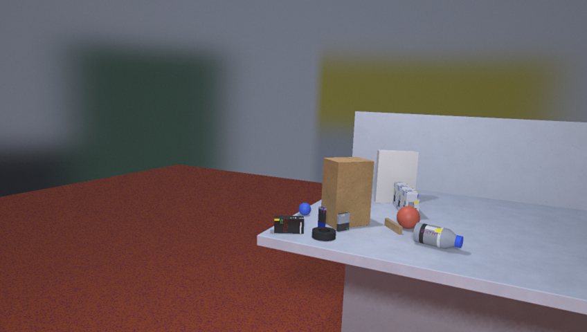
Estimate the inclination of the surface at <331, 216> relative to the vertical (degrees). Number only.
0
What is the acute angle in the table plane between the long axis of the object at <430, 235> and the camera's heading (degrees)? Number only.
53
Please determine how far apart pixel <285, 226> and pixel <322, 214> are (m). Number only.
0.11
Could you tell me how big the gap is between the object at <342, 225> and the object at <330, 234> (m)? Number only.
0.03
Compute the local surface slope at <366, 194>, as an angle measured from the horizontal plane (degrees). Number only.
90
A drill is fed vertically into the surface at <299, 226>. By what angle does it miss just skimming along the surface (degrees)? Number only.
0
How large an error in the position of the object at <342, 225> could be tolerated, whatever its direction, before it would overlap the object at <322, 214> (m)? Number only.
0.03
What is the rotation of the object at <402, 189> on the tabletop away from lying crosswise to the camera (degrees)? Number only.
88
